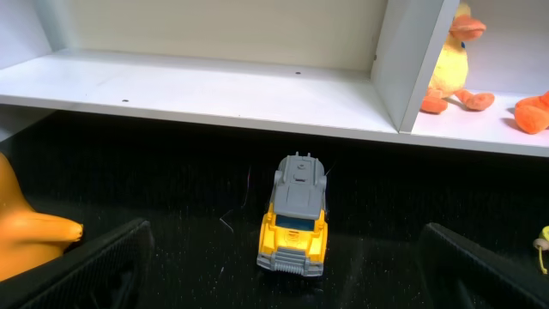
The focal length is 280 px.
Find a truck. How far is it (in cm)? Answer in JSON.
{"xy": [294, 218], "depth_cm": 23.0}
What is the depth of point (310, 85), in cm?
38.8
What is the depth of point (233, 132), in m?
0.443
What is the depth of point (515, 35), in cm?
35.2
